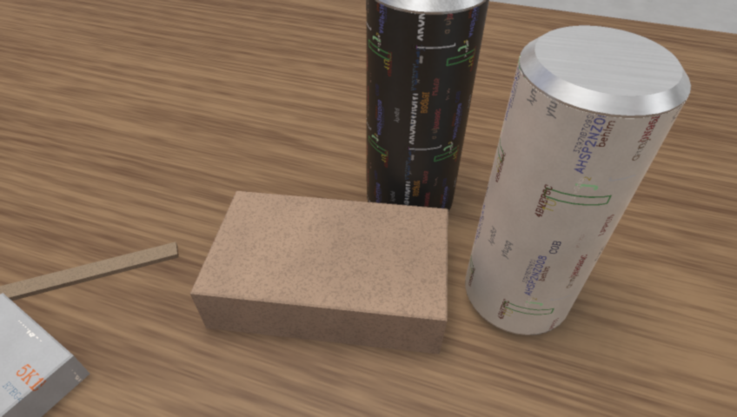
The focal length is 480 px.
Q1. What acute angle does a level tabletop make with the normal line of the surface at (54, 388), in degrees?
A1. 0

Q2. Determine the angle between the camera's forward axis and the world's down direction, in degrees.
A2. 44

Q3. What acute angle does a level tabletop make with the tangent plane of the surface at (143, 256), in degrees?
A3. 0

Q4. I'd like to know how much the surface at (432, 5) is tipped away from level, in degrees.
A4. 45

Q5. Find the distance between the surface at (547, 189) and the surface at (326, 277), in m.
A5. 0.104

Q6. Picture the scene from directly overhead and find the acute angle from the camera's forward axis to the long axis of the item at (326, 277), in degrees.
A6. 83

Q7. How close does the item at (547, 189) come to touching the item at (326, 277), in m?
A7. 0.012

